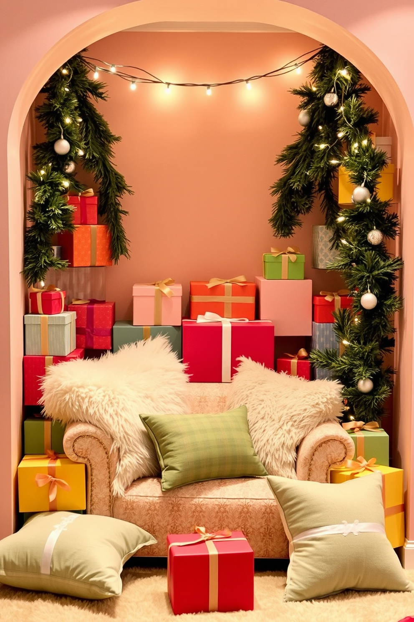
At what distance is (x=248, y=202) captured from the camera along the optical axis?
12.5ft

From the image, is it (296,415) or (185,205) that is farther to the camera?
(185,205)

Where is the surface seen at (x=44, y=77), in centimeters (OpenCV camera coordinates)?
(-73, -104, 290)

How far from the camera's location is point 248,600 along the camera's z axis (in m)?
2.50

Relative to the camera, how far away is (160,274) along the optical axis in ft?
12.6

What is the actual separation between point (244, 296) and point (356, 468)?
1132mm

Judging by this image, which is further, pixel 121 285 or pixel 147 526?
pixel 121 285

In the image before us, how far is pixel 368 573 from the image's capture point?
2.55 metres

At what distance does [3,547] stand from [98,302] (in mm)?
1447

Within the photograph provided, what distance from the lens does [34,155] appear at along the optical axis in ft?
10.8

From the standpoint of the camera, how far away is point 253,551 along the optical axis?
263cm

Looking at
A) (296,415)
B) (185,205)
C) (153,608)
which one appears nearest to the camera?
(153,608)

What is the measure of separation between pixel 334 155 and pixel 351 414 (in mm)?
1323

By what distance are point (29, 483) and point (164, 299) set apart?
1.18 metres

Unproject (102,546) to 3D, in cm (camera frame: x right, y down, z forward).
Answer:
(-42, 93, 257)

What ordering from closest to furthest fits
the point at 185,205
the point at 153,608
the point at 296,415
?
the point at 153,608 < the point at 296,415 < the point at 185,205

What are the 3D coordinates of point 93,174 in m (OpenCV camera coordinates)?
(-0.64, -0.77, 3.64)

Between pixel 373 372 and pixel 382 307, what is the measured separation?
0.32 meters

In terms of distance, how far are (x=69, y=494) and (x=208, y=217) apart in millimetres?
1764

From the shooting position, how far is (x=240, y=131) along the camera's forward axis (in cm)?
376

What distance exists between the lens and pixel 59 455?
3.03 meters

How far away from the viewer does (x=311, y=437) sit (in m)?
2.90

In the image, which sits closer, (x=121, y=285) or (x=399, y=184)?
(x=399, y=184)
